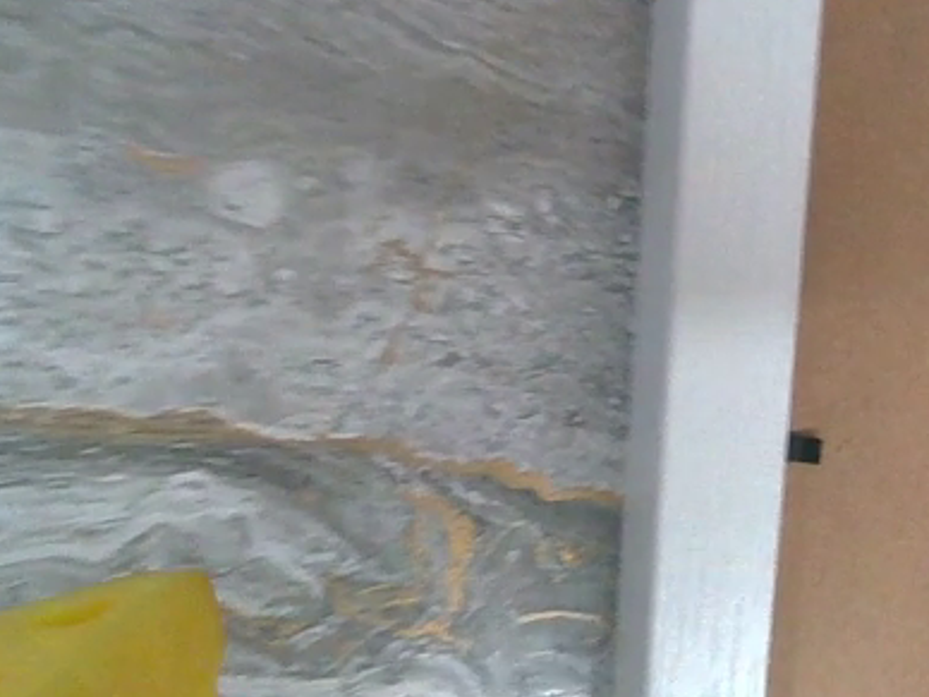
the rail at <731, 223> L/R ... Right
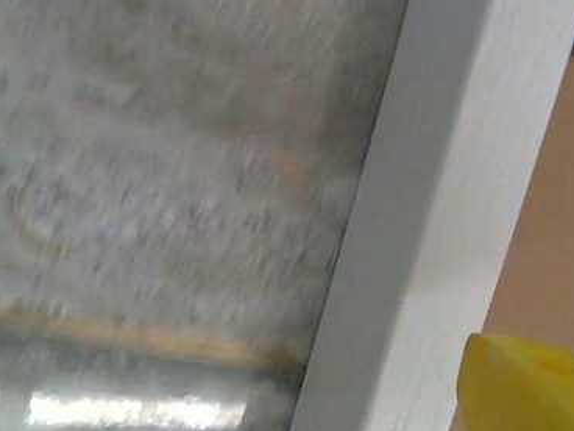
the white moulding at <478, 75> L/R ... Right
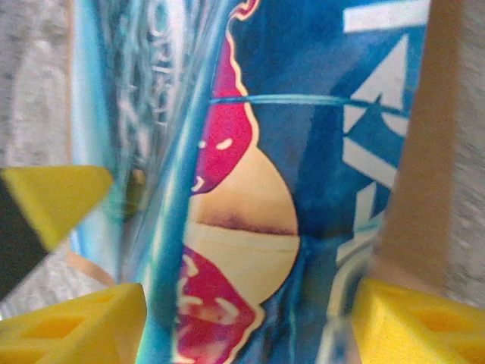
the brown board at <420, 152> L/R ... Right
